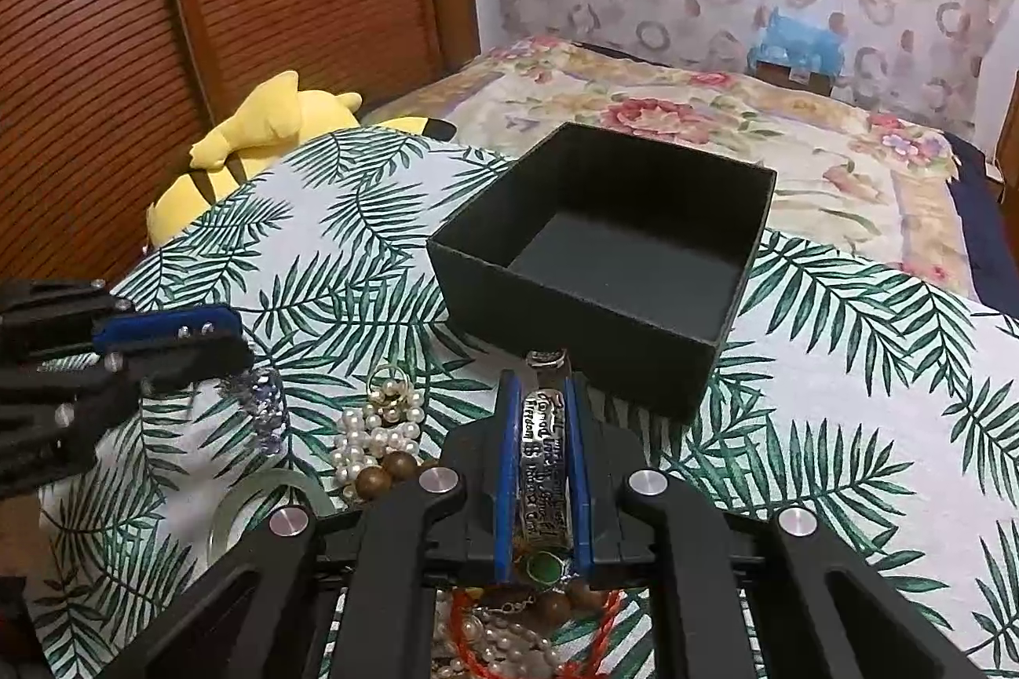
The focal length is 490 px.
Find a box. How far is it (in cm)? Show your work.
Position in the image: (612, 246)
Edges: (475, 197), (739, 302)
Span in pixels = √((739 - 475)² + (302 - 197)²) = 284 px
Real span ≈ 14.6 cm
Distance = focal length · real span / span in pixels = 490 · 14.6 / 284 = 25.2 cm
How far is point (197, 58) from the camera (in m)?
0.69
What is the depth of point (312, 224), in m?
0.33
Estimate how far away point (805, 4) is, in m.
1.49
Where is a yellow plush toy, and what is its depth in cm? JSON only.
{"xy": [280, 115], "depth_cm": 62.2}
